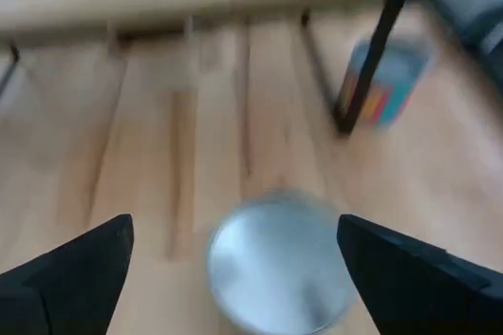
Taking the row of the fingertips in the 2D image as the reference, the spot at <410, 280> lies below it.
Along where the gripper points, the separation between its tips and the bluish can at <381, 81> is 173 millimeters.
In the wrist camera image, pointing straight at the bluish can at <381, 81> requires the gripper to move up.
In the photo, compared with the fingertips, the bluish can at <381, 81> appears higher.
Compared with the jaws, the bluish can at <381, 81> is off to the right.
